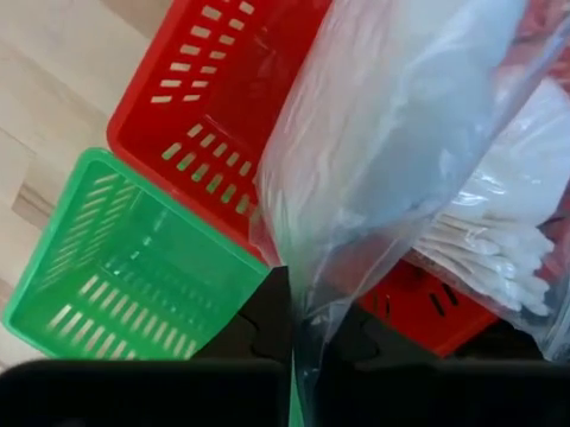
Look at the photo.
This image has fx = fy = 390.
Guess how far the surface at [527, 144] is from the lens. Answer: Approx. 109 millimetres
Guess how far the surface at [481, 192] is from the lens. Answer: Approx. 121 millimetres
Guess how far the surface at [401, 129] is from the lens. Answer: Approx. 92 millimetres
Guess how far the surface at [555, 235] is from the lens. Answer: Approx. 120 millimetres
Guess how far the surface at [228, 263] is from the lens. Answer: Approx. 216 millimetres
Guess how far the surface at [556, 239] is from the lens. Answer: Approx. 120 millimetres
i need the depth for the surface at [215, 324] Answer: Approx. 234 millimetres
Can you measure the surface at [527, 144] to the surface at [555, 235]? Answer: Approx. 31 millimetres
